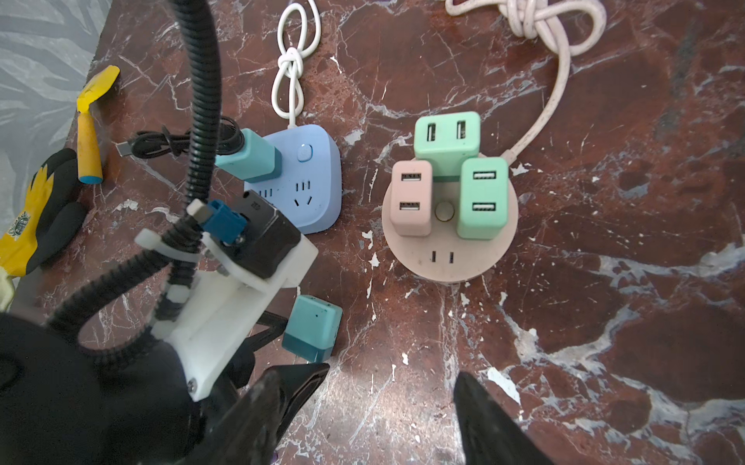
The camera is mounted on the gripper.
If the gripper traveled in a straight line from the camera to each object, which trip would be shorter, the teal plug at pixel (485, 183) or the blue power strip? The teal plug.
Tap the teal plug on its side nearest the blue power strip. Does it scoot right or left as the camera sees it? Right.
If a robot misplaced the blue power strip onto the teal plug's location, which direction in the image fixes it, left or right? Left.
